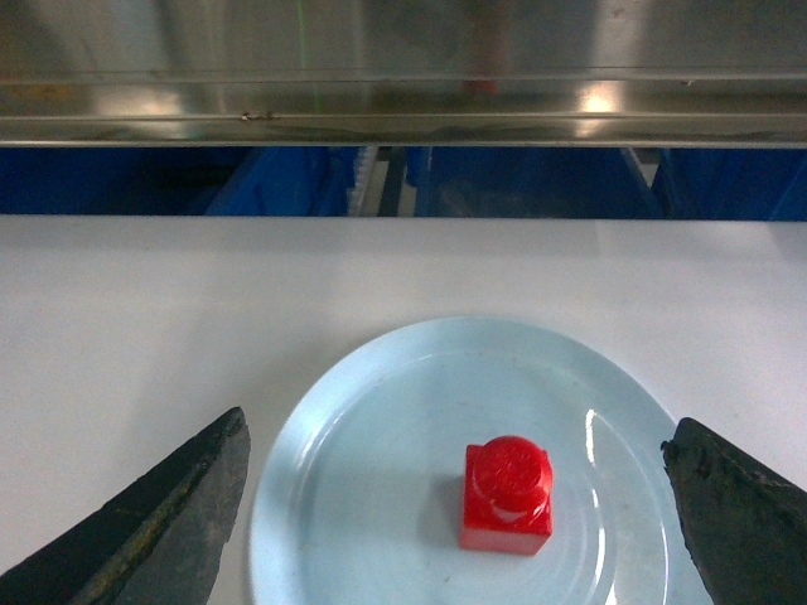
Question: Determine the physical width of the red block. Round it.
Answer: Roughly 3 centimeters

Question: How much is the distance from the pale blue plate at <357, 511> to the red block at <508, 472>? Round it.
Answer: Roughly 8 centimeters

Question: Report the depth value at the pale blue plate. Round it.
Answer: Roughly 22 centimeters

